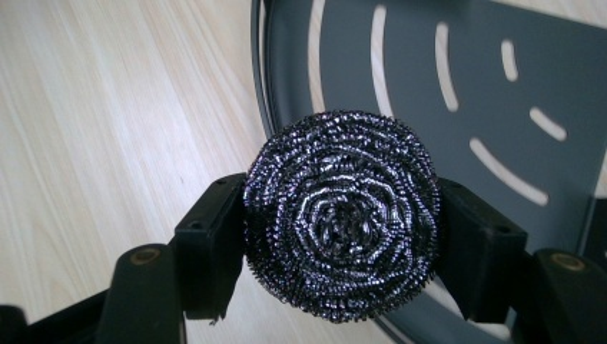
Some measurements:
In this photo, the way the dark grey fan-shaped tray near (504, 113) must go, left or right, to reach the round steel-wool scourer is left.
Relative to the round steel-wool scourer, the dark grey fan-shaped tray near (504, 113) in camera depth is farther.
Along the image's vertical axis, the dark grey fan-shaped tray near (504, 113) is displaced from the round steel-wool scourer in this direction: up.
